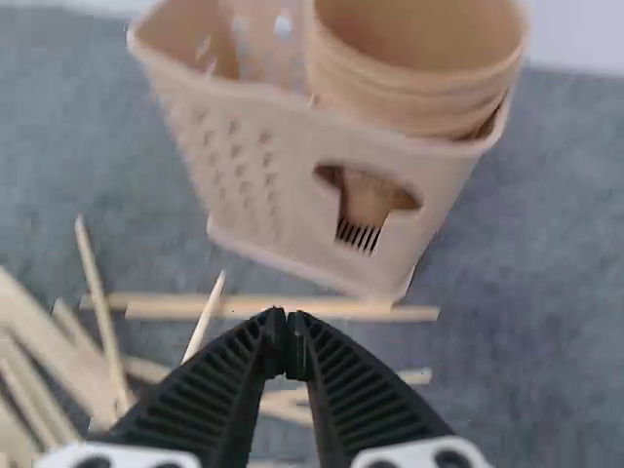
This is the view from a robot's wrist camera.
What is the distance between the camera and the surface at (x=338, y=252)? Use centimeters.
26.2 cm
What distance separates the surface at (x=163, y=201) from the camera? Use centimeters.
30.4 cm
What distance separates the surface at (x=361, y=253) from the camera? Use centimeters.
25.7 cm
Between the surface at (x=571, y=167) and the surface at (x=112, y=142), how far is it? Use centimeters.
34.5 cm
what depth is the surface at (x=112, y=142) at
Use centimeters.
32.5 cm
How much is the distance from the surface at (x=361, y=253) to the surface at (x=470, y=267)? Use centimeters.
8.4 cm
